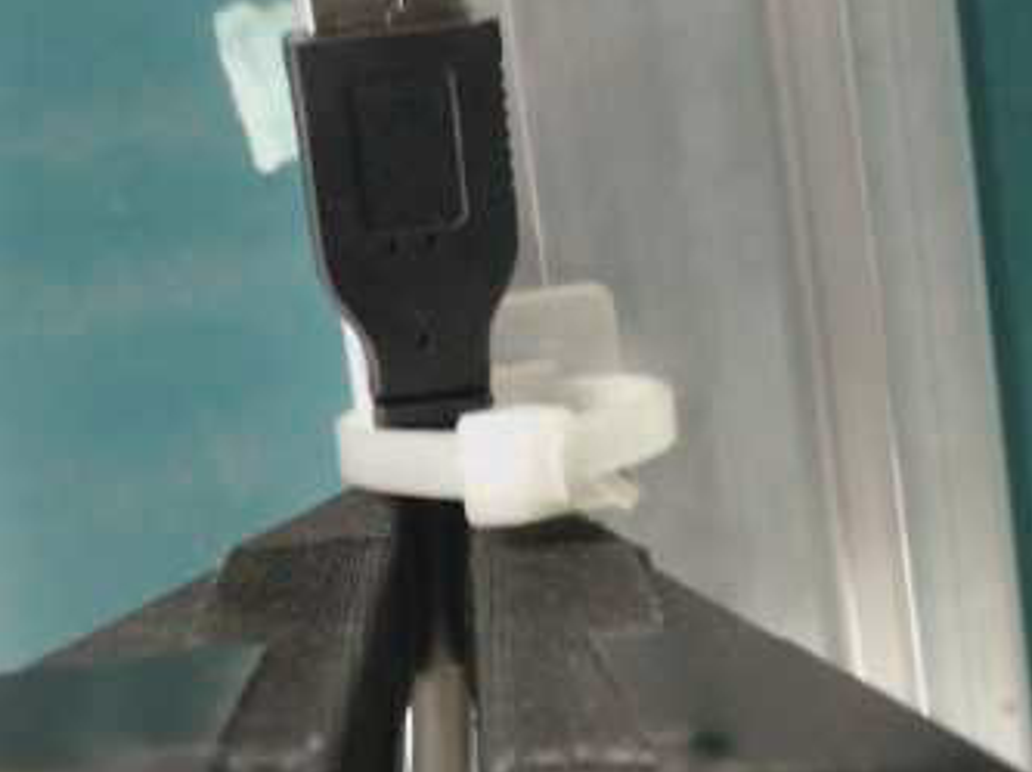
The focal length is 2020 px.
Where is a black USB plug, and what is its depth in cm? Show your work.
Location: (398, 79)
Edges: (301, 153), (506, 123)
Apparent span = sqrt((506 - 301)^2 + (153 - 123)^2) = 207 px
Physical span ≈ 1.5 cm
Depth = focal length * physical span / apparent span = 2020 * 1.5 / 207 = 14.6 cm
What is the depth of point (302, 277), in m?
0.214
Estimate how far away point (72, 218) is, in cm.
21.3
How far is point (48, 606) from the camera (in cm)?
21.8
